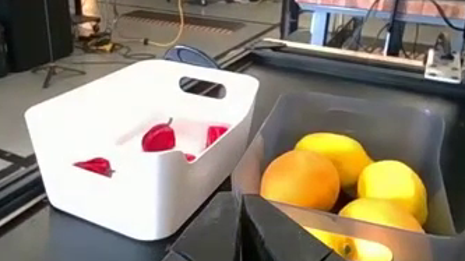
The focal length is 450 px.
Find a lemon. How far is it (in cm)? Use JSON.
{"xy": [388, 182], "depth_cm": 33.7}
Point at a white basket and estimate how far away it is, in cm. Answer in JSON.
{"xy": [91, 122], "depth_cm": 43.9}
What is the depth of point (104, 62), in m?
3.626
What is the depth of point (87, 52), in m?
3.855
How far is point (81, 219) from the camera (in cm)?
36.7
